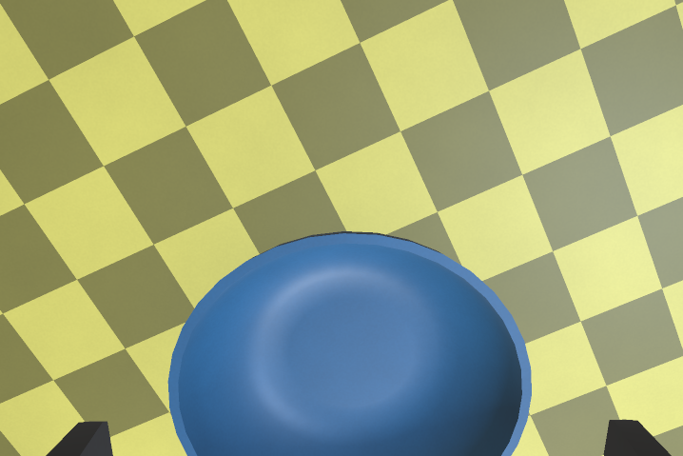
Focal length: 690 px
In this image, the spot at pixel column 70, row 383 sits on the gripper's left.
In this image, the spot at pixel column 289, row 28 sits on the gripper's left.
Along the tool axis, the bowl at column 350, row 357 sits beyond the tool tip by 11.6 centimetres.
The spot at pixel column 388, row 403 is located 14.0 centimetres from the end effector's fingertips.
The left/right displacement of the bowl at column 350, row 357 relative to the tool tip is 0.4 centimetres left.
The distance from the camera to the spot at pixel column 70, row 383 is 24.3 centimetres.
